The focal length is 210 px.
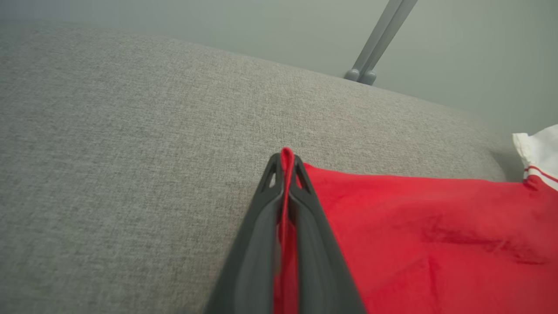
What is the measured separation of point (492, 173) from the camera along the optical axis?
0.657ft

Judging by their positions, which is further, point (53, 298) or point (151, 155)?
point (151, 155)

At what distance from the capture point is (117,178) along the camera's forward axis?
0.109 meters

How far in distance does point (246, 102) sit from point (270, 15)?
13.63 inches

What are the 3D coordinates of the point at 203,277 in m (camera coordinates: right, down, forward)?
(-0.033, 0.055, 0.092)

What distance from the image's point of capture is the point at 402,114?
0.230 meters

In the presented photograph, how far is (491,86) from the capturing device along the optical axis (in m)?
0.611

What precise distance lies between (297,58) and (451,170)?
1.346ft

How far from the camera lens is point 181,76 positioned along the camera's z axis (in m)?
0.174

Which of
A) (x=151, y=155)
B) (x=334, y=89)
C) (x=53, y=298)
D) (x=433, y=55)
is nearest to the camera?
(x=53, y=298)

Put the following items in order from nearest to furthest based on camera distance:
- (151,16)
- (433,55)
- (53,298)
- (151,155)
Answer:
(53,298) → (151,155) → (151,16) → (433,55)

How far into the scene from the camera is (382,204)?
132 millimetres

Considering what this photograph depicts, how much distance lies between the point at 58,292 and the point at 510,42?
88.2 cm

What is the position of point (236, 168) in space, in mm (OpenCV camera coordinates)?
(-26, 11, 131)

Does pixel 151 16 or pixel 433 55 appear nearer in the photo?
pixel 151 16

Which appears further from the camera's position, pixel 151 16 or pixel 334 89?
pixel 151 16

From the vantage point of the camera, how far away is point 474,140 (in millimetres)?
235

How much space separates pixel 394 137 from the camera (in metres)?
0.193

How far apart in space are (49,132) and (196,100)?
8.7 cm

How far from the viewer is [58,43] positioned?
0.539 feet

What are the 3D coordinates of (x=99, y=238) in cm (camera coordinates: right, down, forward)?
(-7.9, 3.9, 9.1)

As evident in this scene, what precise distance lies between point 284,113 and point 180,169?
93 millimetres

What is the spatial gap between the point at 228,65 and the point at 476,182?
9.44 inches
